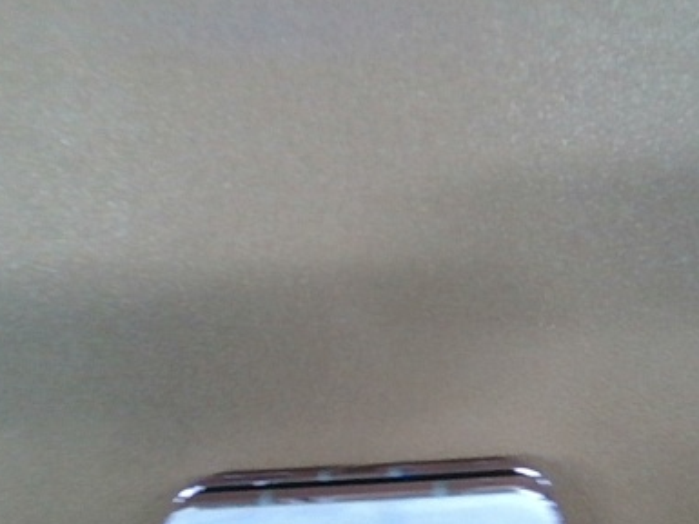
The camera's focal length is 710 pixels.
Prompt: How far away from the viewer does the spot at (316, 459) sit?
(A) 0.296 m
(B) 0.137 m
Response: B

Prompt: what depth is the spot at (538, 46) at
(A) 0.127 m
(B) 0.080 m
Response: A

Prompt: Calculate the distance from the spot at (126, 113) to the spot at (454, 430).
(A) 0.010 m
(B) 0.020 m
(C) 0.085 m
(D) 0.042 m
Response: C

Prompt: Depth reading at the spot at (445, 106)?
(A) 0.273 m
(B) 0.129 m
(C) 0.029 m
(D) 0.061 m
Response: B

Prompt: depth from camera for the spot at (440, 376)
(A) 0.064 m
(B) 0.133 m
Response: B

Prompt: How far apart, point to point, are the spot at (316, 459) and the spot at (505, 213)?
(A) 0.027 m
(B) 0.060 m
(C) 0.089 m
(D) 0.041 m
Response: B

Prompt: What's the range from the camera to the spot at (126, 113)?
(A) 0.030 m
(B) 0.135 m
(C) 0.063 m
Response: B

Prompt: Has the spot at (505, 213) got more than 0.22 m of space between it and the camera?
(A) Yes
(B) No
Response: B

